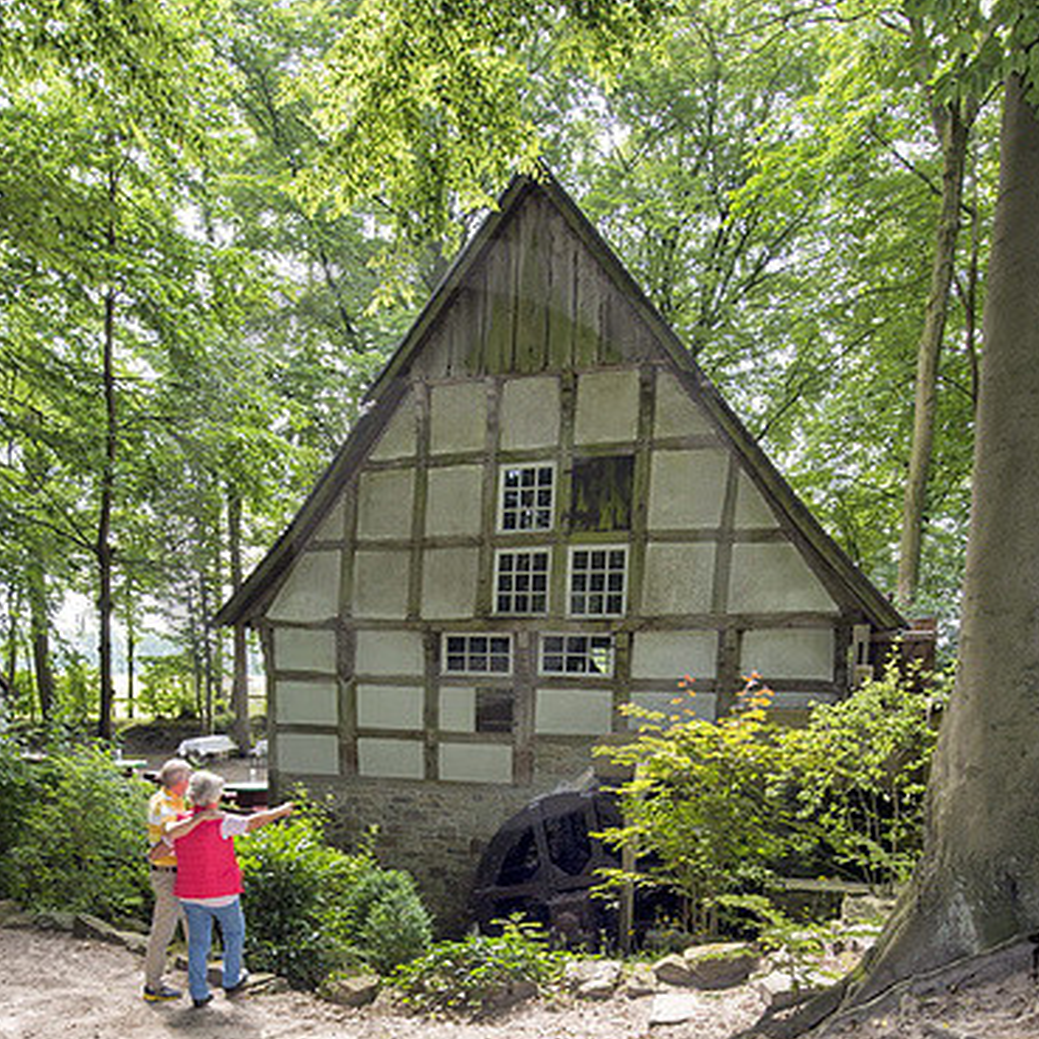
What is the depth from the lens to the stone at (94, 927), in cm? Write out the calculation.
Edge pixels: (73, 926), (121, 935)
Real span across the line of sight: about 36.5 cm
Span in the image = sqrt((121 - 73)^2 + (935 - 926)^2) = 49 px
Focal length: about 940 px
Depth = focal length * real span / span in the image = 940 * 36.5 / 49 = 700.2 cm
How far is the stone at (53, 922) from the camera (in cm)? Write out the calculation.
Edge pixels: (35, 920), (74, 924)
Real span across the line of sight: about 30.3 cm
Span in the image = sqrt((74 - 35)^2 + (924 - 920)^2) = 39 px
Depth = focal length * real span / span in the image = 940 * 30.3 / 39 = 730.3 cm
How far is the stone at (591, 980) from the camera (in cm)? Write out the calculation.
Edge pixels: (567, 978), (622, 978)
Real span across the line of sight: about 36.3 cm
Span in the image = 622 - 567 = 55 px
Depth = focal length * real span / span in the image = 940 * 36.3 / 55 = 620.4 cm
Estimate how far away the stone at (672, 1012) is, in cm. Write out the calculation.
Edge pixels: (649, 1011), (696, 1011)
Real span across the line of sight: about 25.6 cm
Span in the image = 696 - 649 = 47 px
Depth = focal length * real span / span in the image = 940 * 25.6 / 47 = 512.0 cm
